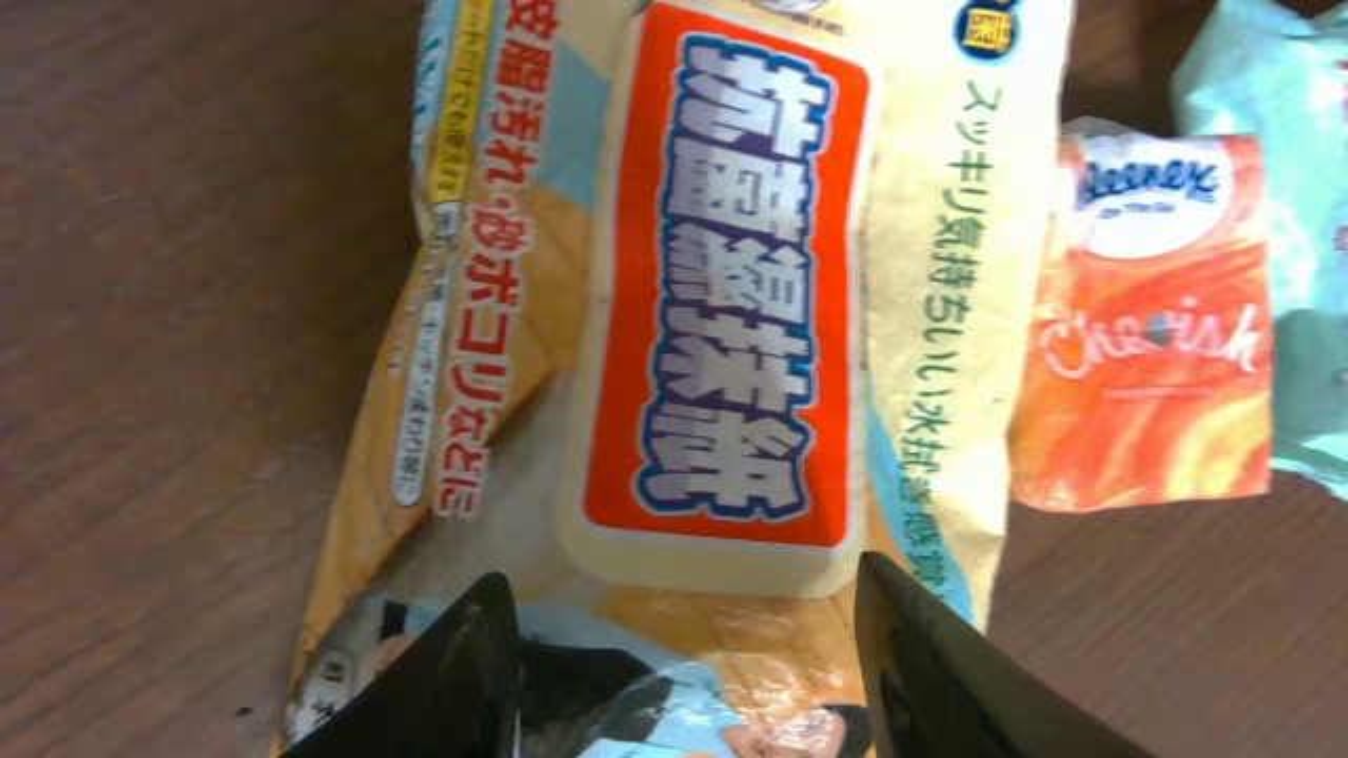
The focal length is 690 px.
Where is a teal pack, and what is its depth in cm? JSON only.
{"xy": [1260, 76], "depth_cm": 13.8}
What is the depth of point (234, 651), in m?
0.129
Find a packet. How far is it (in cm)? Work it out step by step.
Location: (1140, 430)
Edge pixels: (1138, 504), (1150, 138)
Size in pixels = √((1150 - 1138)² + (504 - 138)²) = 366 px
Actual size ≈ 7.1 cm
Distance from the camera = focal length · actual size / size in pixels = 690 · 7.1 / 366 = 13.4 cm
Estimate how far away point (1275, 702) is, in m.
0.171
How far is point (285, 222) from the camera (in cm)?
12.9
